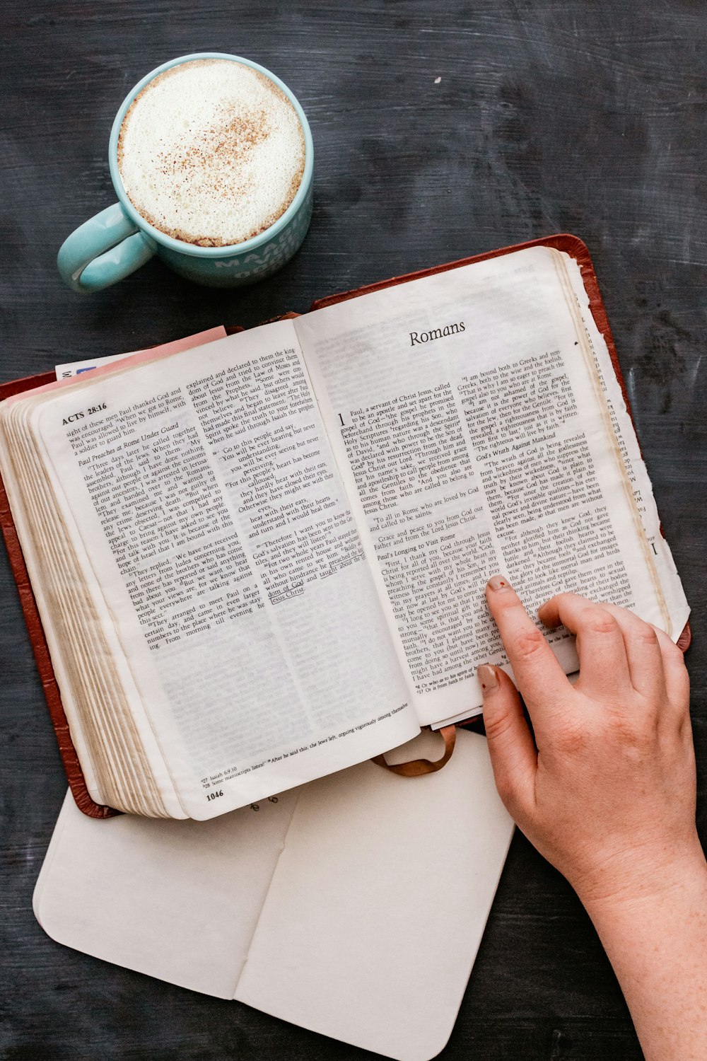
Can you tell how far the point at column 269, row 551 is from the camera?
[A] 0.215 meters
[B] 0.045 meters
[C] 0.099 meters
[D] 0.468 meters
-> [D] 0.468 meters
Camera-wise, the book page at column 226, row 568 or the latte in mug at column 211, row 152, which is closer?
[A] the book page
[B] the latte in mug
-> [B] the latte in mug
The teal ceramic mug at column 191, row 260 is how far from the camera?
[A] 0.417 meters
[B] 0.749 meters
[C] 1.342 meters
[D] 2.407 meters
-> [A] 0.417 meters
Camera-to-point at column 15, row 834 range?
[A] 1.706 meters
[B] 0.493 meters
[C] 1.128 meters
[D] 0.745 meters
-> [B] 0.493 meters
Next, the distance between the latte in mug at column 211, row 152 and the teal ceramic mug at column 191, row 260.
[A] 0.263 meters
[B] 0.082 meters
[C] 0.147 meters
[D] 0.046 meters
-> [D] 0.046 meters
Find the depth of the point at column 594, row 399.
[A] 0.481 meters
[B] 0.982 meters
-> [A] 0.481 meters
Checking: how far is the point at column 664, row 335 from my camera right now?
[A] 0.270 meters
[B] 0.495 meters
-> [B] 0.495 meters
